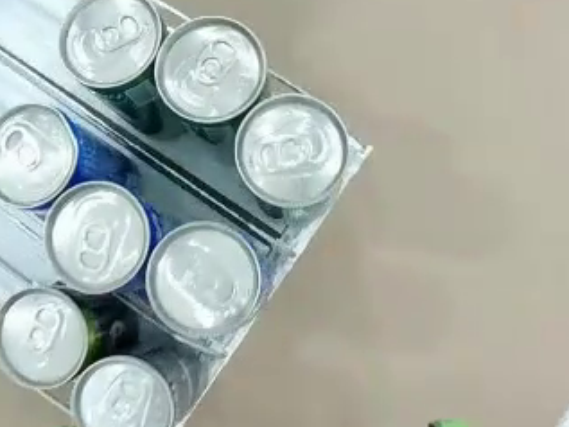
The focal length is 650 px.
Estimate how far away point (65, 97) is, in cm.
43.7
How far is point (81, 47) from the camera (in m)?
0.295
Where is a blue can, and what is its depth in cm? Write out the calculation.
Pixel: (35, 151)
Edges: (27, 207), (81, 128)
Span in pixels = √((81 − 27)² + (207 − 128)²) = 96 px
Physical span ≈ 4.5 cm
Depth = focal length × physical span / span in pixels = 650 × 4.5 / 96 = 30.5 cm
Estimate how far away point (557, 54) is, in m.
0.422
